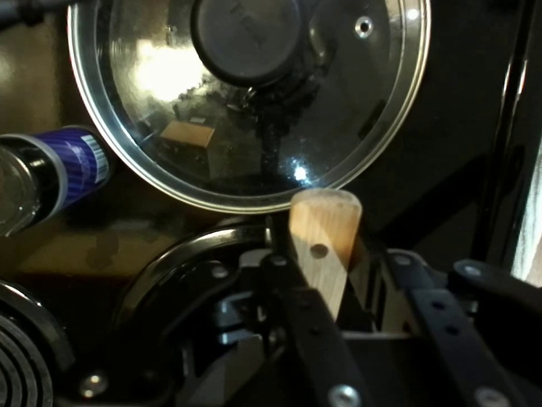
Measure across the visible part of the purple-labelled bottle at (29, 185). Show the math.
Physical span ≈ 4.4 cm
Edges: (16, 134), (39, 221)
Span in the image = √((39 − 16)² + (221 − 134)²) = 90 px
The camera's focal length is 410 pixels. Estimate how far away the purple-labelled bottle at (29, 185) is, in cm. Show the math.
Distance from the camera = focal length × physical span ÷ span in the image = 410 × 4.4 ÷ 90 = 20.0 cm
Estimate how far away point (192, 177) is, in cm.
29.2
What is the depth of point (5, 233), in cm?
18.7
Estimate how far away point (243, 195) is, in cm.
29.0
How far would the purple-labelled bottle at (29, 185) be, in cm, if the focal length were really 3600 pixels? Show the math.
Distance from the camera = focal length × physical span ÷ span in the image = 3600 × 4.4 ÷ 90 = 176.0 cm
